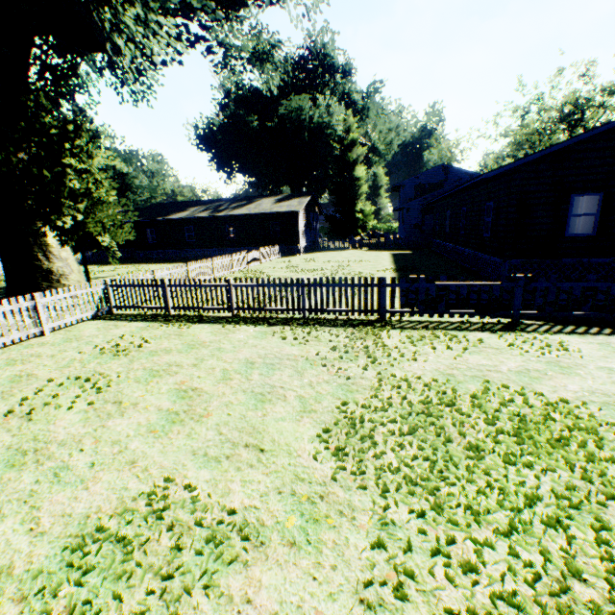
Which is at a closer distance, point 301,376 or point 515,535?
point 515,535

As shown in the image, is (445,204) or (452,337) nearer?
(452,337)

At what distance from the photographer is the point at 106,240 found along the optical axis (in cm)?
1330

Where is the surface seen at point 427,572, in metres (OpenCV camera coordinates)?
(0.99, 2.18, 2.54)

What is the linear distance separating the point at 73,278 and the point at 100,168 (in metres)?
49.4

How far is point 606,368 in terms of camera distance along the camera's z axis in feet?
18.9

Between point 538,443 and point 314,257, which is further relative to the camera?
point 314,257

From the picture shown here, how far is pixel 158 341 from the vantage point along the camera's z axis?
329 inches

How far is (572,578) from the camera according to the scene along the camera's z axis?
2.46m

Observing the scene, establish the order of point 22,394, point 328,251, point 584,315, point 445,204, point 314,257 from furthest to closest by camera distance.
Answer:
point 328,251
point 314,257
point 445,204
point 584,315
point 22,394

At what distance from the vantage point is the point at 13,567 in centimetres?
274

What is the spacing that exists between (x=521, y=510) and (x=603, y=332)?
22.7 feet

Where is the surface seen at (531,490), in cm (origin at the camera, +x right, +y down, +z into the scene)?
(238, 194, 326)

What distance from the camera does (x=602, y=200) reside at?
11.7 metres

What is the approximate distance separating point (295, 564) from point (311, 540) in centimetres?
25

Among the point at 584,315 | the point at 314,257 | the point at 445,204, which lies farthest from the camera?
the point at 314,257

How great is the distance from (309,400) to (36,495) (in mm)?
3596

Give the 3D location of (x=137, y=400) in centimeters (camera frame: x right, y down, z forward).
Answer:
(-299, 164, 543)

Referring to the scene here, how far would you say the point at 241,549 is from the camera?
280 cm

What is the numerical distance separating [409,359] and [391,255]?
23.3 meters

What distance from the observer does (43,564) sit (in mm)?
2752

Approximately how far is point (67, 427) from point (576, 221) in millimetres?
33271

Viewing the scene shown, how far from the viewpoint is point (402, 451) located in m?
3.91
